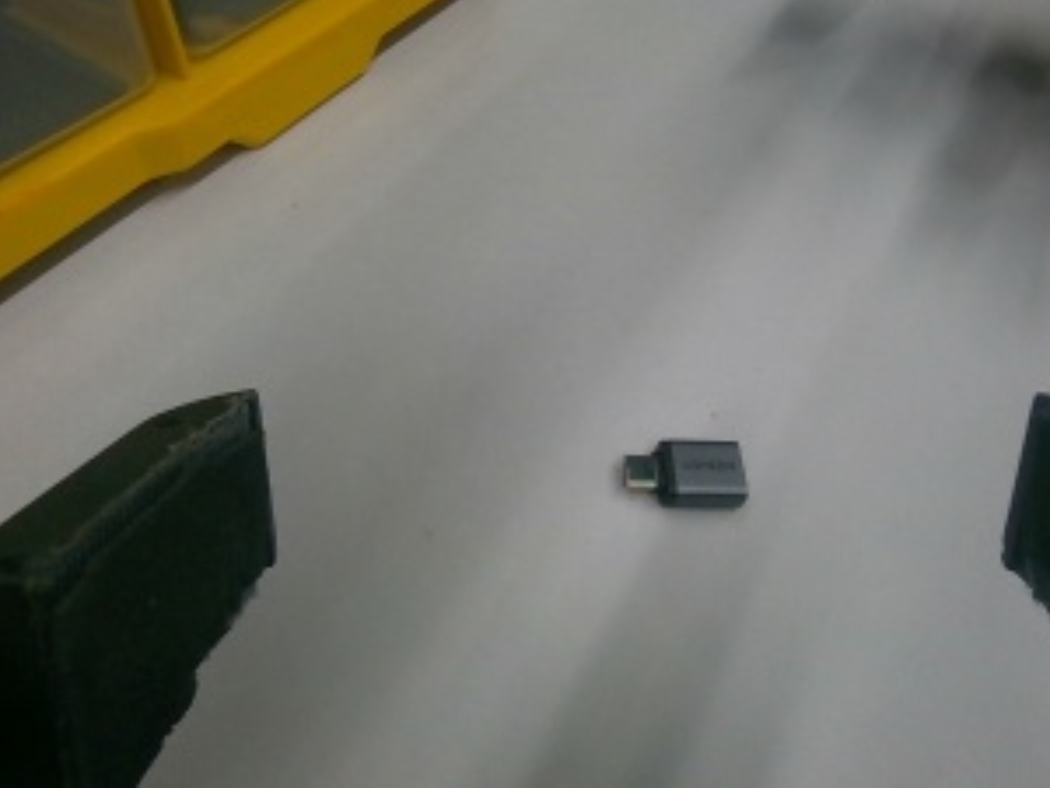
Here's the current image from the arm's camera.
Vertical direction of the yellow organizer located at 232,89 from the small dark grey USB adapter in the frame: up
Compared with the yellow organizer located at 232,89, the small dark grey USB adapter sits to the right in the photo.
